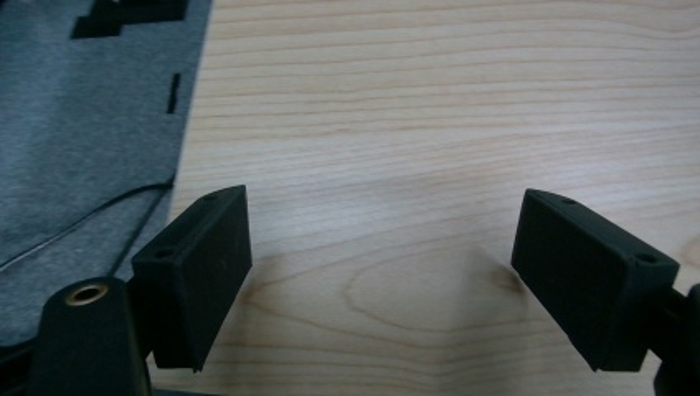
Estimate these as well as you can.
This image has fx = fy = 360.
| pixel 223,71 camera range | 14.8 centimetres |
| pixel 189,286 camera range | 6.5 centimetres |
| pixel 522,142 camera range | 12.5 centimetres |
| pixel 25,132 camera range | 85.2 centimetres |
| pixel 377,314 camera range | 10.2 centimetres |
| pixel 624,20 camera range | 14.9 centimetres |
